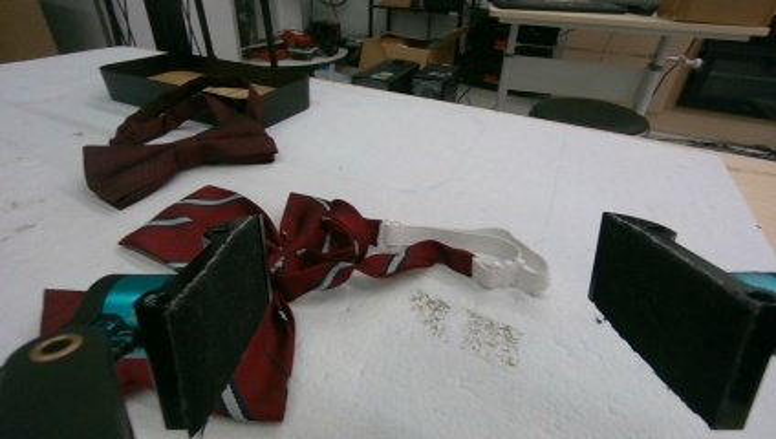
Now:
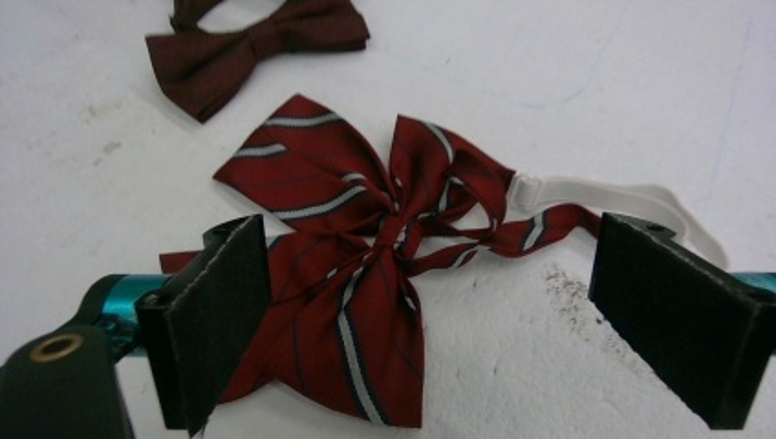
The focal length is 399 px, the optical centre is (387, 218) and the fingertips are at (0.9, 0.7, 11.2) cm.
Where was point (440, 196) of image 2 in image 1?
[322, 244]
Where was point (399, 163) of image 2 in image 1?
[287, 222]
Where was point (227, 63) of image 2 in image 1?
[152, 164]
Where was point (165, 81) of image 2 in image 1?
[93, 179]
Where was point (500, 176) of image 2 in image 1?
[368, 222]
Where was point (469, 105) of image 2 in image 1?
[355, 192]
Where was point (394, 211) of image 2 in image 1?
[277, 251]
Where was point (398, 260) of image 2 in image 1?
[275, 283]
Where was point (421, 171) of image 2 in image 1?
[304, 225]
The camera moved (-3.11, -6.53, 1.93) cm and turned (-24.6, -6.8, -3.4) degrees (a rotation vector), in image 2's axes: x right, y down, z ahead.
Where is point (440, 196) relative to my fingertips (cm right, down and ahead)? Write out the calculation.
Match in image 1: (322, 244)
Lens distortion: small
Corrected for the turn = (322, 244) rotated by (24.6, 6.8, 3.4) degrees = (372, 64)
Shift in y = 64 − 196 = -132 px
Pixels from centre = 64 − 218 = -154 px
Depth = (focal length × move down − pixels from centre × move ahead) / shift = (399 × (-6.53) − (-154) × 1.93) / (-132) = (-2605.47 − (-297.22)) / (-132) = -2308.25 / (-132) = 17.5 cm
Right of the camera = (x − centre x) × depth / focal length = (440 − 387) × 17.5 / 399 = 2.3 cm
Down from the camera = (y − centre y) × depth / focal length = (196 − 218) × 17.5 / 399 = -1.0 cm
From the fingertips = (right, down, depth) − fingertips = (2.3, -1.0, 17.5) − (0.9, 0.7, 11.2) = (1.4, -1.7, 6.3) cm
Would the fingertips close on that exact spot? no
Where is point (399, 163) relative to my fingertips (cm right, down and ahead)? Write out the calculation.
Match in image 1: (287, 222)
Lens distortion: small
Corrected for the turn = (287, 222) rotated by (24.6, 6.8, 3.4) degrees = (335, 37)
Shift in y = 37 − 163 = -126 px
Pixels from centre = 37 − 218 = -181 px
Depth = (focal length × move down − pixels from centre × move ahead) / shift = (399 × (-6.53) − (-181) × 1.93) / (-126) = (-2605.47 − (-349.33)) / (-126) = -2256.14 / (-126) = 17.9 cm
Right of the camera = (x − centre x) × depth / focal length = (399 − 387) × 17.9 / 399 = 0.5 cm
Down from the camera = (y − centre y) × depth / focal length = (163 − 218) × 17.9 / 399 = -2.5 cm
From the fingertips = (right, down, depth) − fingertips = (0.5, -2.5, 17.9) − (0.9, 0.7, 11.2) = (-0.4, -3.2, 6.7) cm
Would the fingertips close on that exact spot? no
